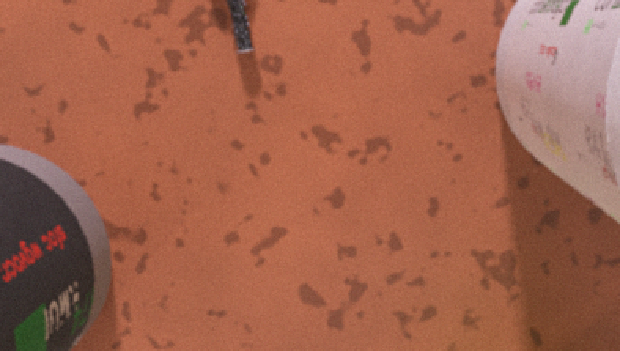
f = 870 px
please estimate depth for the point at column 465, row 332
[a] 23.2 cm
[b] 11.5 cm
a

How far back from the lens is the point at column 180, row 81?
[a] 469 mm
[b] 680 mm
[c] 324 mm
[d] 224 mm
d

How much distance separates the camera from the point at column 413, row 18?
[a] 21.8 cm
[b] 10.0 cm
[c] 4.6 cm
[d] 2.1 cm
a

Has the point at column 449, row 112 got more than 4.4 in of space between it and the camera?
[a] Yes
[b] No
a

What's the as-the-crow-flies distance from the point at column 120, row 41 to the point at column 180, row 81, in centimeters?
1.8 cm

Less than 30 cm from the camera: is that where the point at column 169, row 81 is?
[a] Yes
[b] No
a

